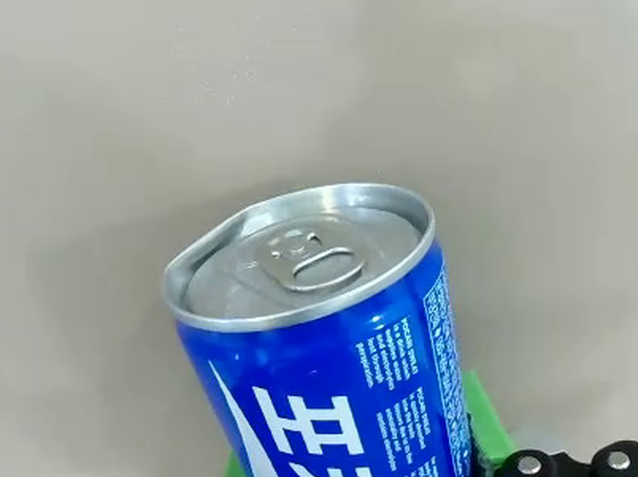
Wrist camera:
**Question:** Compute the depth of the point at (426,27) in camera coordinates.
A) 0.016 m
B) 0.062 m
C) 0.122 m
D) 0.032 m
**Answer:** C)

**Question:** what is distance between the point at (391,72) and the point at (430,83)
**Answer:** 0.010 m

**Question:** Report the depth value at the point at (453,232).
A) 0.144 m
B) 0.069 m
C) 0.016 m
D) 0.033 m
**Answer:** A)

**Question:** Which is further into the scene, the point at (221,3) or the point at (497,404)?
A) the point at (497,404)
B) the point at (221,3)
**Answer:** A)

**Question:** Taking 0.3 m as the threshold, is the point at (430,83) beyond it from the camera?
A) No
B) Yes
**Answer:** A)

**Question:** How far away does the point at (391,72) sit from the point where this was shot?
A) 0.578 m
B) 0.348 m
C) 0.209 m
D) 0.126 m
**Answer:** D)

